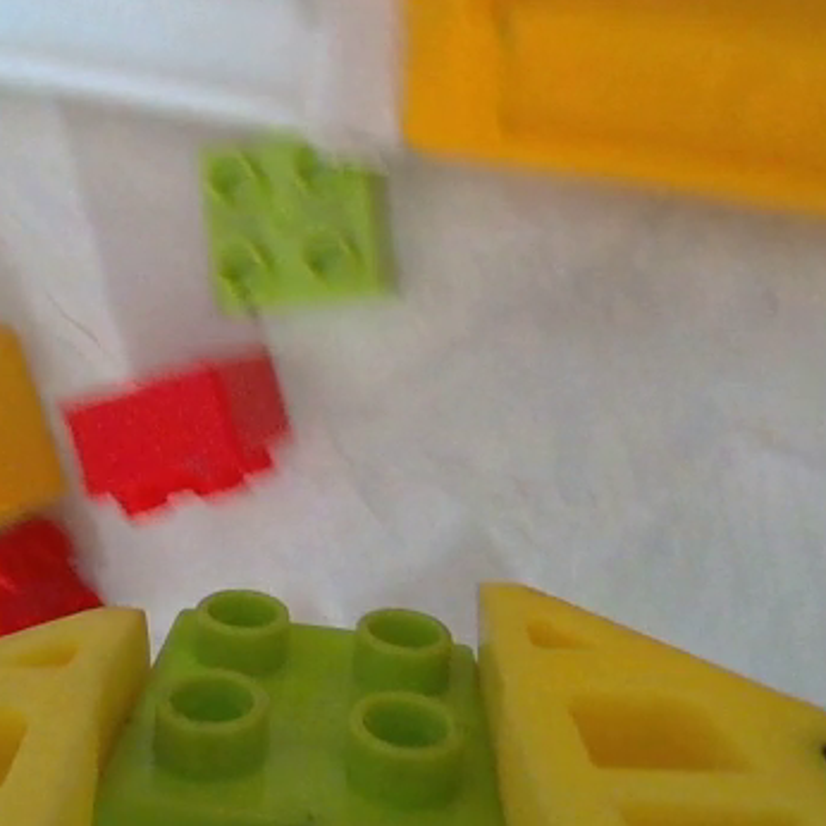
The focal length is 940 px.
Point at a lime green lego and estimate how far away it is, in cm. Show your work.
Pixel: (280, 738)
Endpoints: (127, 728), (485, 728)
Size in pixels = 485 - 127 = 358 px
Actual size ~ 2.7 cm
Distance = focal length * actual size / size in pixels = 940 * 2.7 / 358 = 7.1 cm
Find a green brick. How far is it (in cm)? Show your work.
Pixel: (297, 218)
Endpoints: (210, 231), (383, 212)
Size in pixels = sqrt((383 - 210)**2 + (231 - 212)**2) = 174 px
Actual size ~ 3.2 cm
Distance = focal length * actual size / size in pixels = 940 * 3.2 / 174 = 17.3 cm
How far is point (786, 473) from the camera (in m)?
0.163
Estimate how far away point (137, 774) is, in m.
0.068
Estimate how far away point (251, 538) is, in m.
0.194
